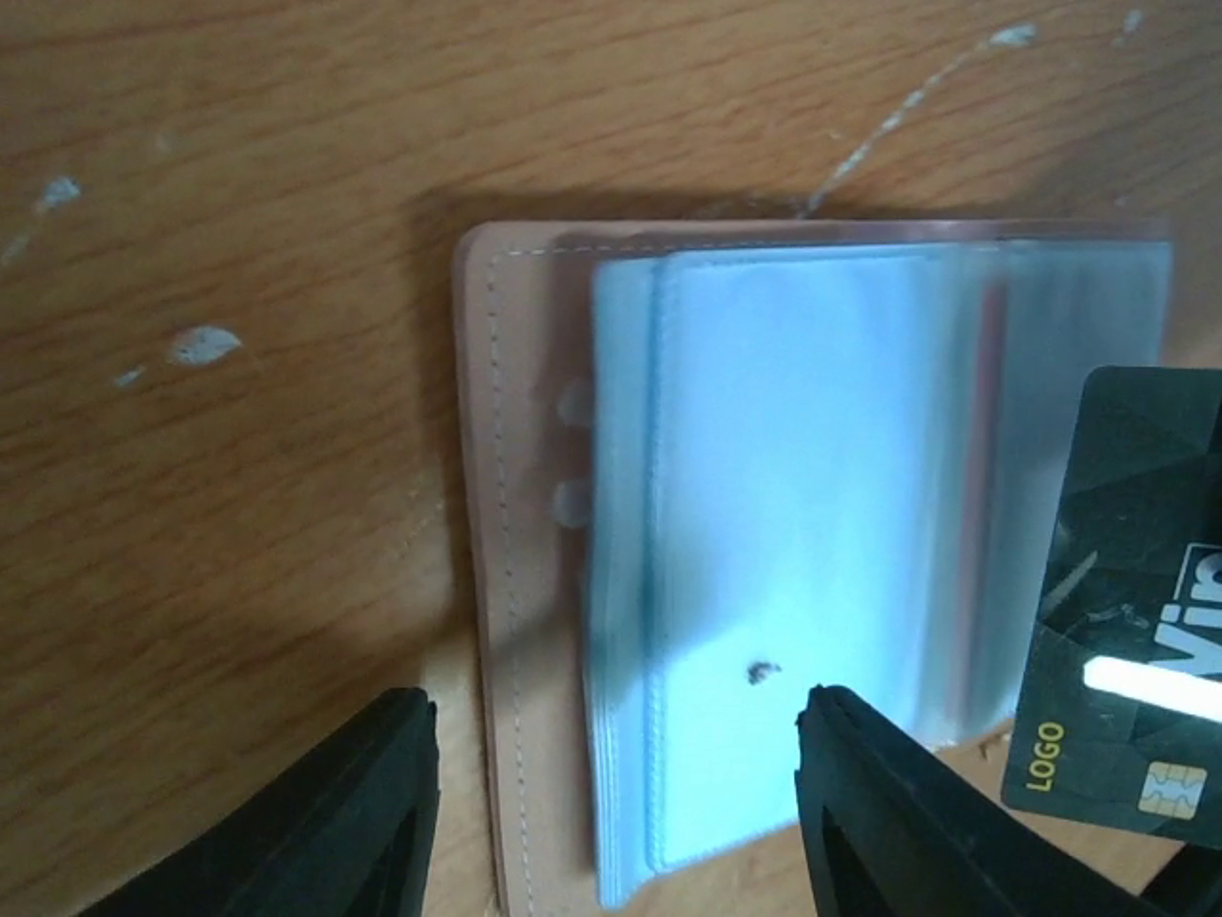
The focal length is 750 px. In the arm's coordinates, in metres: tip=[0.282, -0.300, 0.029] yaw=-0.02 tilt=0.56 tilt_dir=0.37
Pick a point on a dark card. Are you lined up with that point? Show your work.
Dark card: pixel (1117, 725)
Going straight down, the gripper lands at: (580, 699)
Offset right in the picture ~ 0.088 m
Offset up in the picture ~ -0.017 m
Picture right, in the arm's axes = (cos(yaw), sin(yaw)) = (cos(-0.02), sin(-0.02)) = (1.000, -0.020)
Picture up, in the arm's axes = (-sin(yaw), cos(yaw)) = (0.020, 1.000)
Move = offset right * picture right + offset up * picture up = 0.088 * (1.000, -0.020) + (-0.017) * (0.020, 1.000) = (0.088, -0.019) m
New position = tip + move = (0.282, -0.300) + (0.088, -0.019) = (0.370, -0.319) m
Length of the move = sqrt(0.088**2 + (-0.019)**2) = 0.090 m
Lined up (within 0.02 m)? 0.090 >= 0.02, so no
